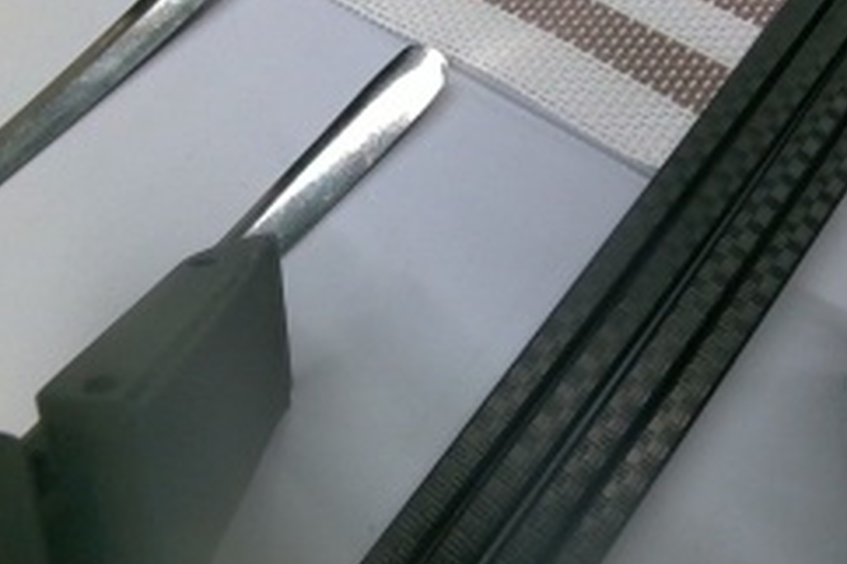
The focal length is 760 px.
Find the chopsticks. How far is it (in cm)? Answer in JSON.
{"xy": [708, 232], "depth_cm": 10.8}
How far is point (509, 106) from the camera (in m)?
0.12
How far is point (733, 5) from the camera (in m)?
0.13
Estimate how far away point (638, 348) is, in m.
0.10
